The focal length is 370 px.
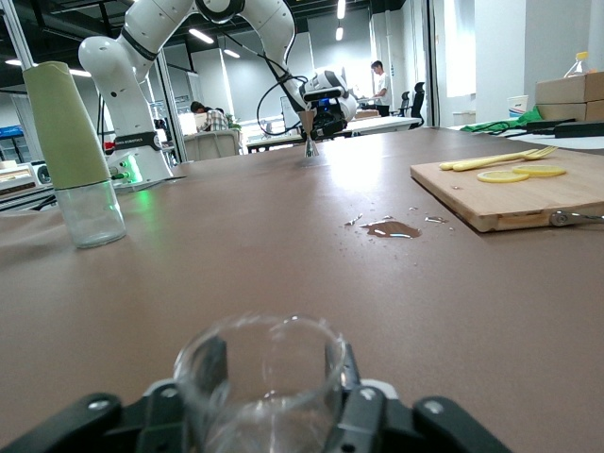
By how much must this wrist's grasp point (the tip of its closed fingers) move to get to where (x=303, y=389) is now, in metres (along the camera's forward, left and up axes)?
(0.020, -0.010, -0.021)

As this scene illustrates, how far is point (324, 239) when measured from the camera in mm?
384

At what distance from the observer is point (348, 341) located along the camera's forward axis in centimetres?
20.8

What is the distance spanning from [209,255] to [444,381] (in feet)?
0.92

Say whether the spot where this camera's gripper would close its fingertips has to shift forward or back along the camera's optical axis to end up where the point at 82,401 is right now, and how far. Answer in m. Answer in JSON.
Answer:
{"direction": "back", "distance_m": 0.057}

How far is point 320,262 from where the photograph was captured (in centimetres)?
32.5

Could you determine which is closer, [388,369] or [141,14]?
[388,369]

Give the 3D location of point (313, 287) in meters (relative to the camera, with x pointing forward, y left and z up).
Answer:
(0.281, -0.007, -0.045)

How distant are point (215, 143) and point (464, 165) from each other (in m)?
2.40

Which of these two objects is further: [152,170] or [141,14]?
[152,170]

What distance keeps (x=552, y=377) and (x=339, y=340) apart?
0.347ft

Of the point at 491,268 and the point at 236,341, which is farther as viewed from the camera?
the point at 491,268

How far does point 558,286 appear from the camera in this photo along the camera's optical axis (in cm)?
23.0

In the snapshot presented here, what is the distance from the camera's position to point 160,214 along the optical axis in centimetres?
64.0

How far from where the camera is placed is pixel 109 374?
20.9 centimetres

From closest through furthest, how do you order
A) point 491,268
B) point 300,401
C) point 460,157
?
point 300,401 → point 491,268 → point 460,157

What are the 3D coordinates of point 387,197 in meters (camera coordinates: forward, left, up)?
(0.516, -0.117, 0.043)

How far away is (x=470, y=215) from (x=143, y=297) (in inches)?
12.03

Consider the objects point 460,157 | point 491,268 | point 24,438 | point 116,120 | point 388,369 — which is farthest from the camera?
point 116,120

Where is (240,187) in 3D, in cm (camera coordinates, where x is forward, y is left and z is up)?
(80.4, 14.1, 9.0)

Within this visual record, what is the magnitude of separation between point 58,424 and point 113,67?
3.191 ft

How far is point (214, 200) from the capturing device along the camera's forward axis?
2.280 ft

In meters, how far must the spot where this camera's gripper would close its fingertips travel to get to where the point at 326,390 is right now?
0.03

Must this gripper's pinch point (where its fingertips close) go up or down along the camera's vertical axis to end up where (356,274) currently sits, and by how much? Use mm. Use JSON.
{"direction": "up", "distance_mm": 23}

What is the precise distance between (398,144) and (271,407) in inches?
44.02

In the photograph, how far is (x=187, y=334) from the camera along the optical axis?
0.24 meters

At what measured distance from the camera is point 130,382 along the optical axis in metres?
0.20
